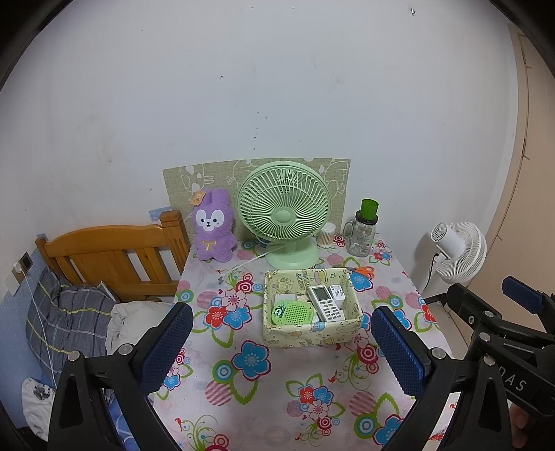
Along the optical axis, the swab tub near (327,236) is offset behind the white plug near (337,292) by 223 mm.
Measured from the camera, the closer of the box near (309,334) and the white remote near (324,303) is the box.
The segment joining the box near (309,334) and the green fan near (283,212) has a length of 261 mm.
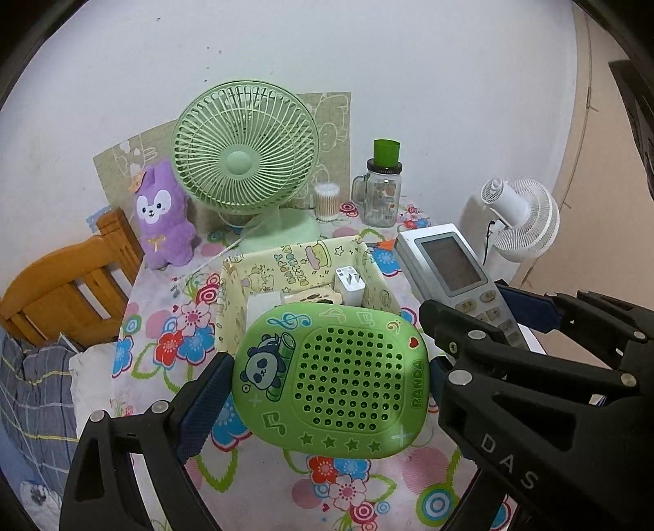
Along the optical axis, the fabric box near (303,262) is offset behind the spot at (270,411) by 258 mm.
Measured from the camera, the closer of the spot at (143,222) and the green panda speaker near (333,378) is the green panda speaker near (333,378).
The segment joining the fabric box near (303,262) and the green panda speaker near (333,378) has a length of 262 mm.
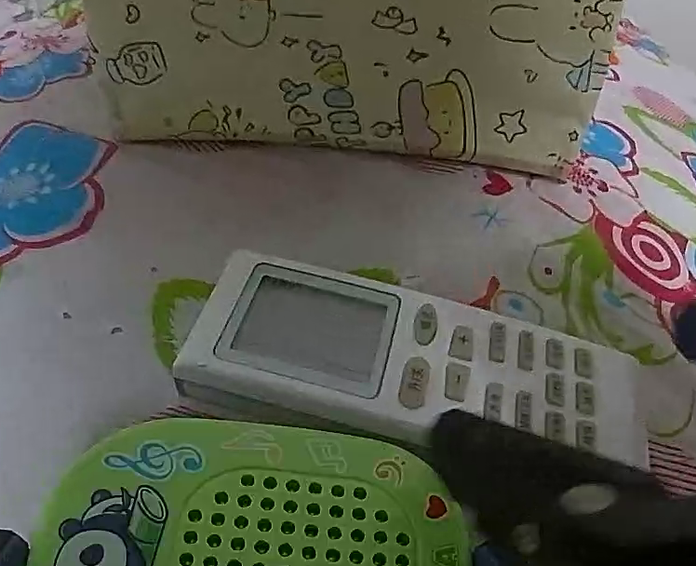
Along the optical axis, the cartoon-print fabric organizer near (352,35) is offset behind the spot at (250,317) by 51 mm.
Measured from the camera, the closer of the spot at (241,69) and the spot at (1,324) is the spot at (1,324).
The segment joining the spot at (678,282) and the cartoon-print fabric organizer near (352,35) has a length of 158 mm.
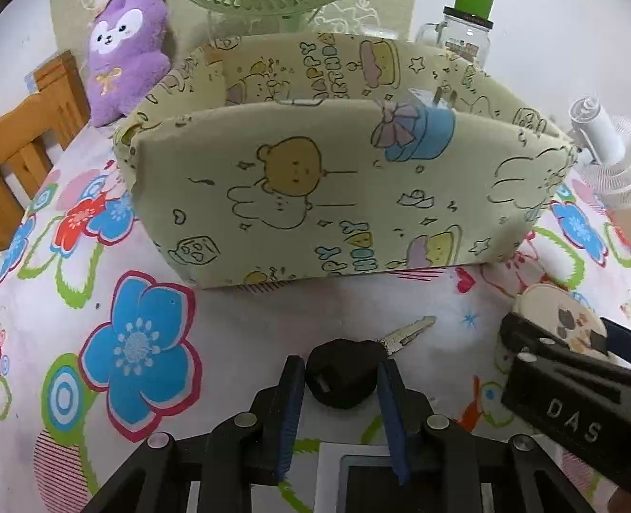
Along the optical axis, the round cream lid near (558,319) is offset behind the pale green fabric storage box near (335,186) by 23 mm.
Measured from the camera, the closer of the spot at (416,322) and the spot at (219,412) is the spot at (219,412).
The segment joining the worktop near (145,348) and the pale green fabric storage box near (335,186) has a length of 126 mm.
